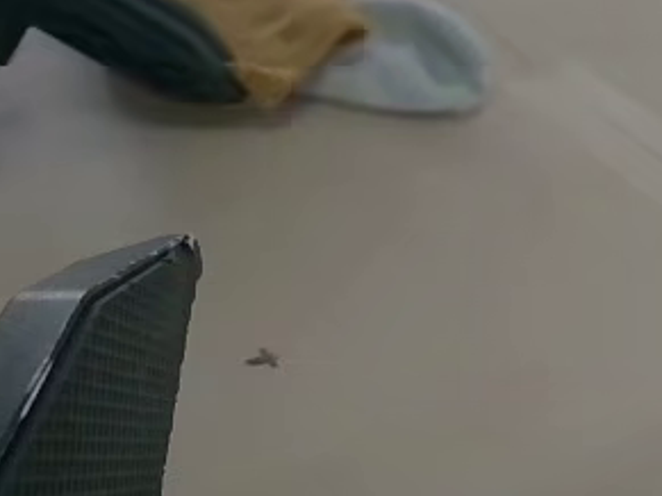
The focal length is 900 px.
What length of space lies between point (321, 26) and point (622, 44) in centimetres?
16.9

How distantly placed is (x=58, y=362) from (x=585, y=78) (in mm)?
367

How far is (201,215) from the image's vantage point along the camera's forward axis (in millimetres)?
288

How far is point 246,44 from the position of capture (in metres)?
0.351

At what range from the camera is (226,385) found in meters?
0.236

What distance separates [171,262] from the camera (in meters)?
0.094

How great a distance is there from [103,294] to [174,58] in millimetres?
246

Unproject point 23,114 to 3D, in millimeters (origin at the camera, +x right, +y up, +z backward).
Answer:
(-104, 46, -315)

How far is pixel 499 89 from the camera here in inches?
14.91

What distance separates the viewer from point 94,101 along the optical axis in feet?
1.071

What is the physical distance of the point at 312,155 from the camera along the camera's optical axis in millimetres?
321

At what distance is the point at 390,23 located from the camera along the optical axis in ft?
1.277

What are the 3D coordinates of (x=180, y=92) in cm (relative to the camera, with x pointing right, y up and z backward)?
(-5.4, 5.7, -32.9)

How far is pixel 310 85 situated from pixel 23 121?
0.107 metres

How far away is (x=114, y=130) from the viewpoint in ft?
1.035

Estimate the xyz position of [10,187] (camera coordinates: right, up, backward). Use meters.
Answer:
(-0.098, 0.019, -0.285)
